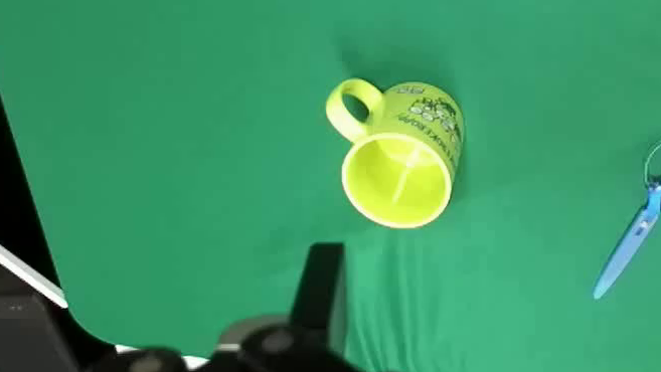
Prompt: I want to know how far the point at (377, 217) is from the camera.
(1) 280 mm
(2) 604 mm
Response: 2

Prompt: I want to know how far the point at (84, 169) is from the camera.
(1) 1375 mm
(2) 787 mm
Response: 2

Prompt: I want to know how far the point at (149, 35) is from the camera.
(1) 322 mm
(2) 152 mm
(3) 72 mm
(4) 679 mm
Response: 4

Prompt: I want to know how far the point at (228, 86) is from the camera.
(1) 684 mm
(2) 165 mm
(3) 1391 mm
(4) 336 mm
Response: 1

